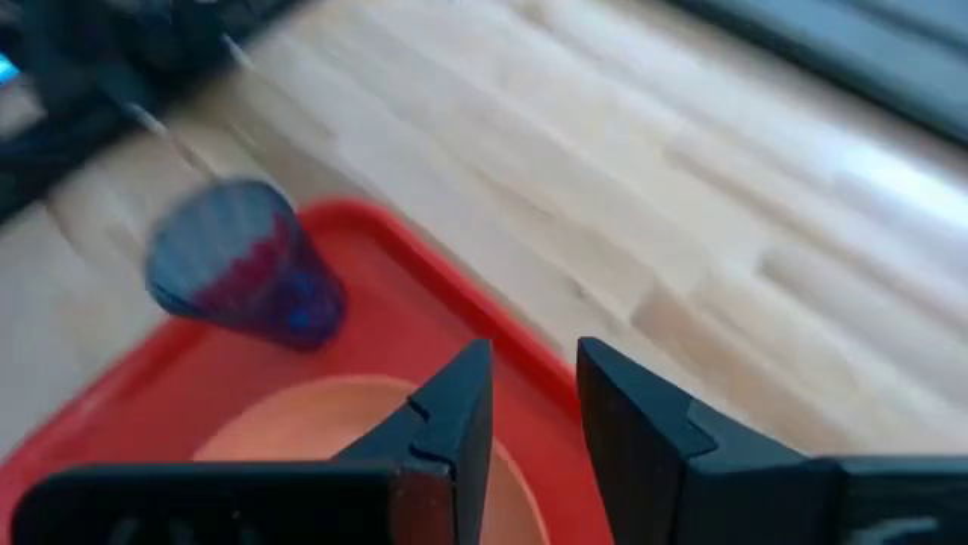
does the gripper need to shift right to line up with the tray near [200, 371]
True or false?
False

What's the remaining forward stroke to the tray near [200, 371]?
22.3 centimetres from the fingertips.

